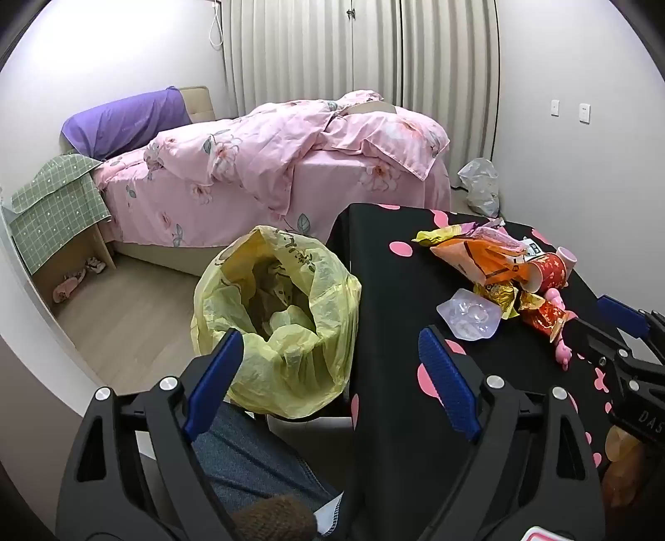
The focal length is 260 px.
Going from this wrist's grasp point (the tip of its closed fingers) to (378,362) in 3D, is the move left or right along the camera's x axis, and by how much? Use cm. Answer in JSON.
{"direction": "right", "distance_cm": 4.9}

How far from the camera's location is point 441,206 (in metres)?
0.665

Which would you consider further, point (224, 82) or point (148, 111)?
point (224, 82)

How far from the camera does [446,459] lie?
15.3 centimetres

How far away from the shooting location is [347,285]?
0.346 metres

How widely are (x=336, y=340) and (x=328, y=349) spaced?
14 millimetres

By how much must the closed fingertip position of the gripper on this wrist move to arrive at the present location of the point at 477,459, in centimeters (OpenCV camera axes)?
(3.6, 1.1, -9.1)

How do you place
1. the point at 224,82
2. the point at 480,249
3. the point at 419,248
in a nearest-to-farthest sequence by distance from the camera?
1. the point at 480,249
2. the point at 419,248
3. the point at 224,82

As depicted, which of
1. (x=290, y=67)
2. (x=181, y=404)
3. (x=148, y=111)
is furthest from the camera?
(x=290, y=67)

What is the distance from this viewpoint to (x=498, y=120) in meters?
1.630

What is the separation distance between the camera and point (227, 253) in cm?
35.0

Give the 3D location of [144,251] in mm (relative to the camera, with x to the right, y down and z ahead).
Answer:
(-1035, -78, 1154)

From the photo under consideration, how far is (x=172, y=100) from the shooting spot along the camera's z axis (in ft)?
4.975

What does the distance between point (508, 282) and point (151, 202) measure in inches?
49.22

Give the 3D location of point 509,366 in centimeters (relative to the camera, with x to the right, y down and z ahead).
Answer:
(21.0, 11.6, 22.6)

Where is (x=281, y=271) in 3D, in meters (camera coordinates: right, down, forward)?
(-0.079, 0.008, 0.412)

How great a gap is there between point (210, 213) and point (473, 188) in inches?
69.57

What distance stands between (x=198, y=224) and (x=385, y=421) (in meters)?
0.942

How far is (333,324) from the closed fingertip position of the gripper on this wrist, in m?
0.165

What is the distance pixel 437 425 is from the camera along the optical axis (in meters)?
0.181

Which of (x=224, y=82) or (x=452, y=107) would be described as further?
(x=224, y=82)

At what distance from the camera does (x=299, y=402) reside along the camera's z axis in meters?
0.259

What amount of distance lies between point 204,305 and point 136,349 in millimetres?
864

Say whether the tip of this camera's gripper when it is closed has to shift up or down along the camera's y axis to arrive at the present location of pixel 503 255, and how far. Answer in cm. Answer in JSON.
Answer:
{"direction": "up", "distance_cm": 4.9}

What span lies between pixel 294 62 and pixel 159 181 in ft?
6.514

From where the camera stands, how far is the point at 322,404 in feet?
0.844

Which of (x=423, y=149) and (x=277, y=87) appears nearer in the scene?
(x=423, y=149)
